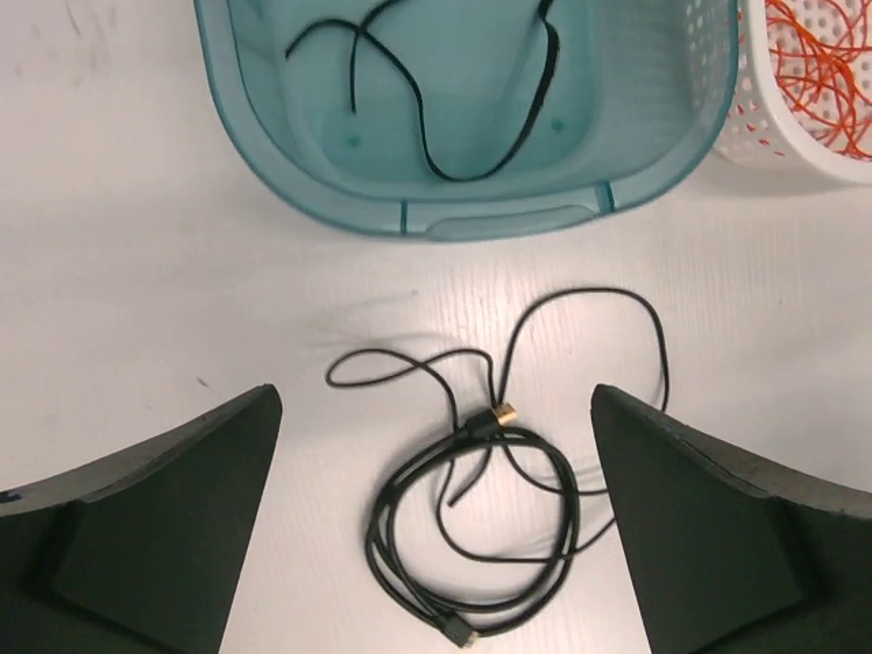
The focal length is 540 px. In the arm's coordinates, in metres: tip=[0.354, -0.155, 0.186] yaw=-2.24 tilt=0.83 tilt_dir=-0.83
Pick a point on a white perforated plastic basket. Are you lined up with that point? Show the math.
White perforated plastic basket: at (760, 135)
Spot straight below the gripper: (388, 344)
Offset right in the image ≈ 0.195 m
Offset up in the image ≈ 0.115 m
Image right, in the arm's axes = (cos(yaw), sin(yaw)) = (cos(-2.24), sin(-2.24)) = (-0.620, -0.784)
Image up, in the arm's axes = (-sin(yaw), cos(yaw)) = (0.784, -0.620)
Move = offset right × image right + offset up × image up = 0.195 × (-0.620, -0.784) + 0.115 × (0.784, -0.620) = (-0.031, -0.224) m
Goal = tip + move = (0.354, -0.155) + (-0.031, -0.224) = (0.323, -0.379) m
Distance to move = √((-0.031)² + (-0.224)²) = 0.226 m
Lined up (within 0.02 m)? 0.226 ≥ 0.02, so no
